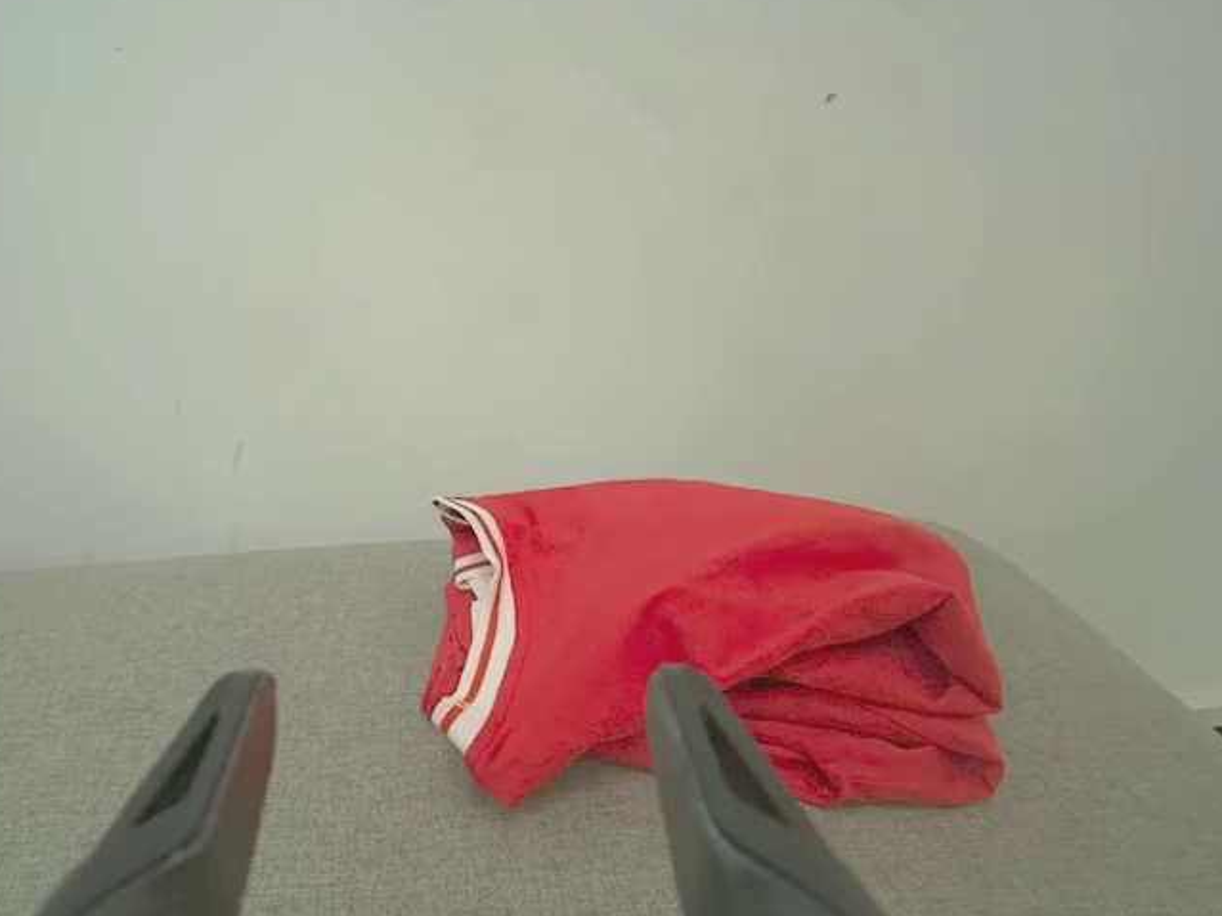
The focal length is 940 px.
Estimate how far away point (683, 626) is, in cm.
30.6
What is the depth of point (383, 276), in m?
0.572
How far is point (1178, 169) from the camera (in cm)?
57.0
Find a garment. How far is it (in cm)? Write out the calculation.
Position in the image: (744, 616)
Edges: (438, 644), (985, 641)
Size in pixels = sqrt((985 - 438)^2 + (644 - 641)^2) = 547 px
Actual size: about 19.4 cm
Distance = focal length * actual size / size in pixels = 940 * 19.4 / 547 = 33.3 cm
